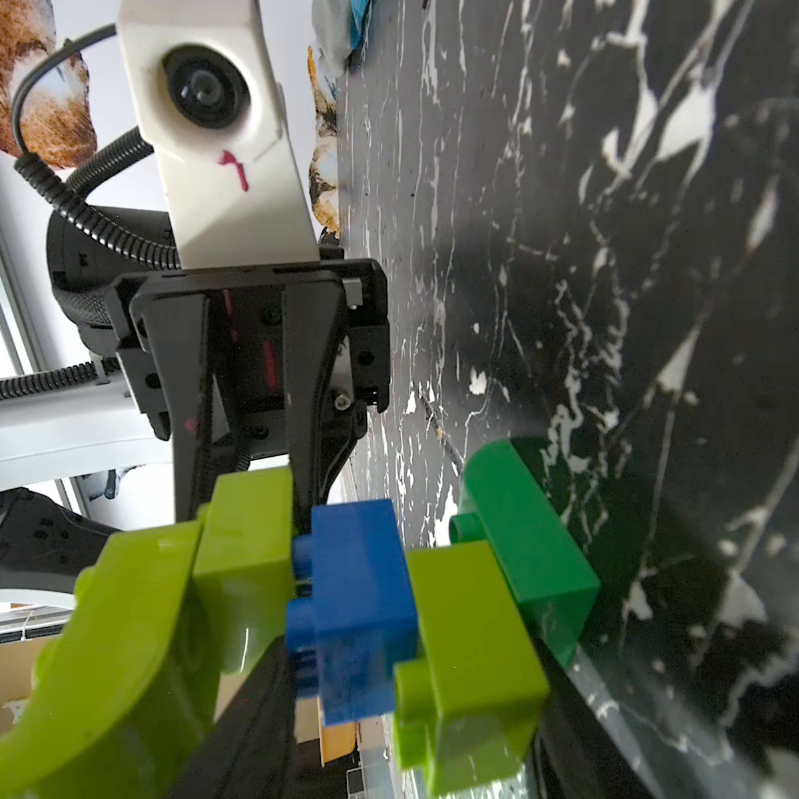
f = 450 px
### Reading the scene left to right like a line of text, which comes first, the blue brick @ (x=352, y=625) or the lime green lego brick @ (x=472, y=692)?
The blue brick.

### So that the arms' paths don't cross, which object should the right-hand arm in the image handle, the lime green lego brick @ (x=472, y=692) or the blue brick @ (x=352, y=625)?
The lime green lego brick.

